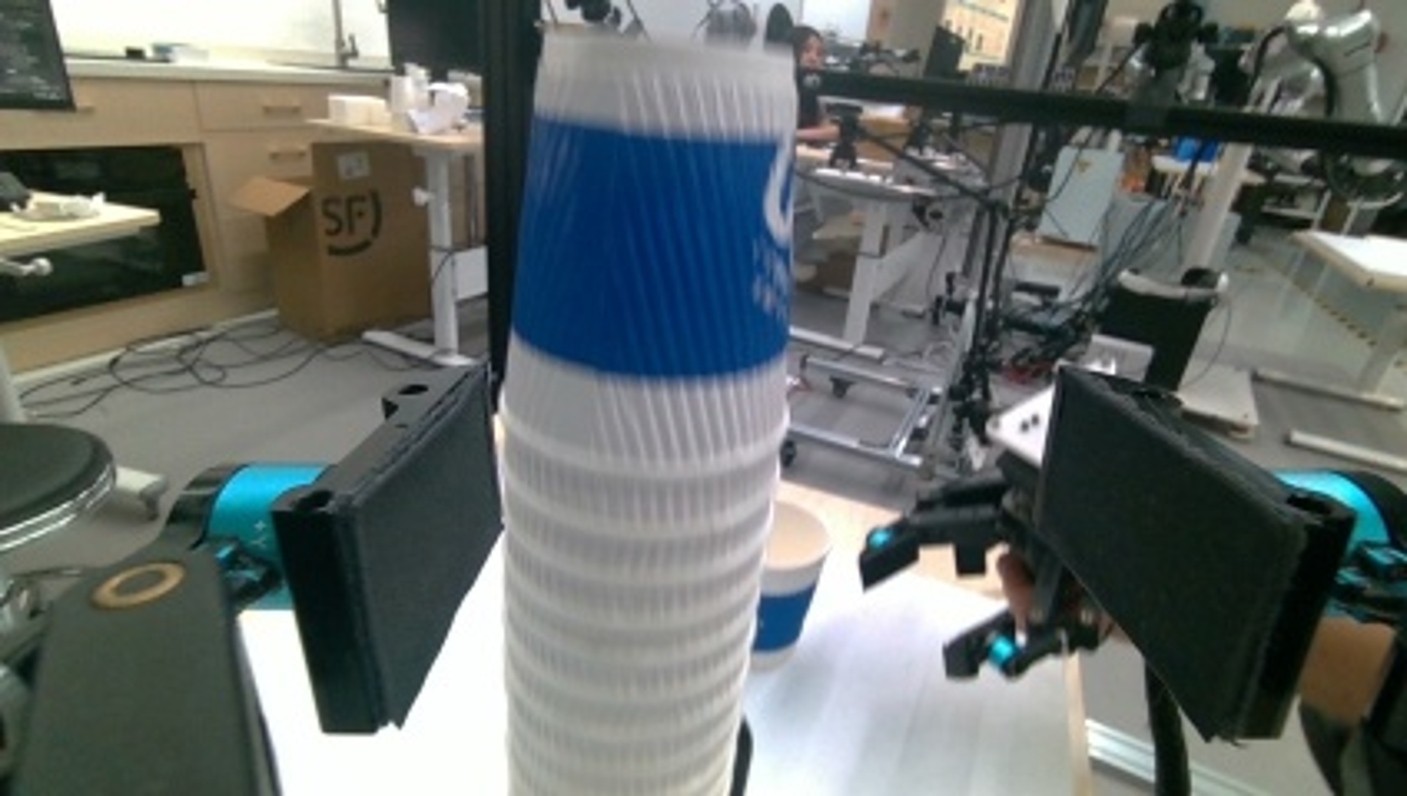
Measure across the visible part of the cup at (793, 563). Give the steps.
Actual size ~ 10.2 cm
Edge pixels: (772, 665), (805, 509)
Size in the image = sqrt((805 - 772)**2 + (665 - 509)**2) = 159 px
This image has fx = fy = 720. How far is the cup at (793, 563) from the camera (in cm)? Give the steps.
Distance from the camera = focal length * actual size / size in the image = 720 * 10.2 / 159 = 46.2 cm
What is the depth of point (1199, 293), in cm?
249.2
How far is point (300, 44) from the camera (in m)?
2.965
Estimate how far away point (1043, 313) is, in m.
3.239
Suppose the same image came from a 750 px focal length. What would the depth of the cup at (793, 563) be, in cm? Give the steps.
Distance from the camera = focal length * actual size / size in the image = 750 * 10.2 / 159 = 48.1 cm
